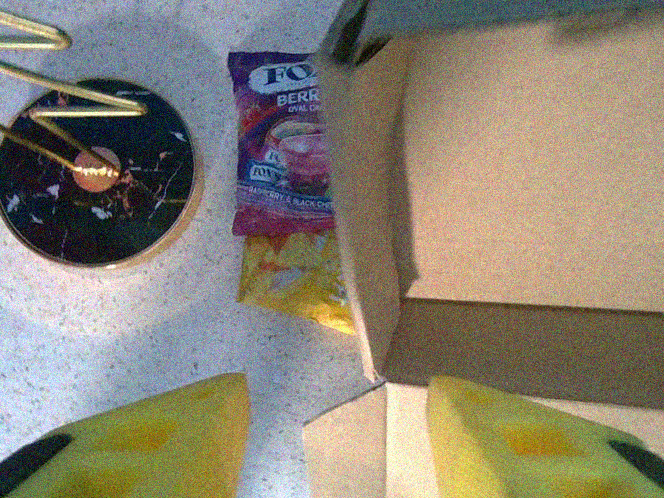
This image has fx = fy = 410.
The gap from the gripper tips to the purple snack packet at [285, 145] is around 242 millimetres.
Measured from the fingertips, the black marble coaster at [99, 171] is 297 millimetres away.
